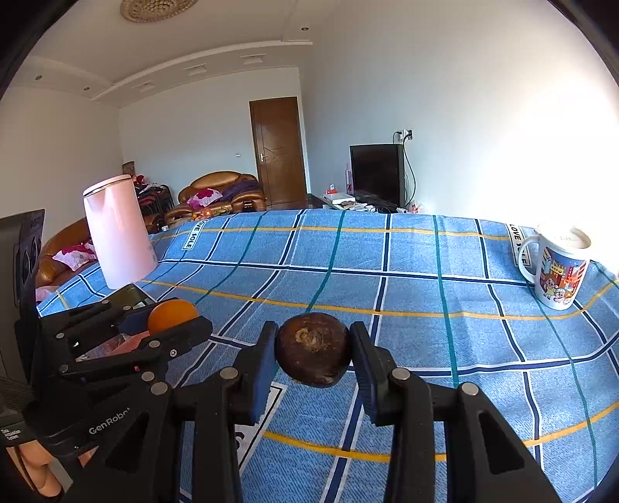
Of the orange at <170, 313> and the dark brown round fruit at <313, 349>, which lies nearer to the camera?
The dark brown round fruit
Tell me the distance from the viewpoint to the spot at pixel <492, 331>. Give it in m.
0.190 meters
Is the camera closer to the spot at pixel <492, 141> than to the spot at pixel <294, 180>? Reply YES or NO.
YES
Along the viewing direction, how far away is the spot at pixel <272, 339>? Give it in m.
0.106 meters
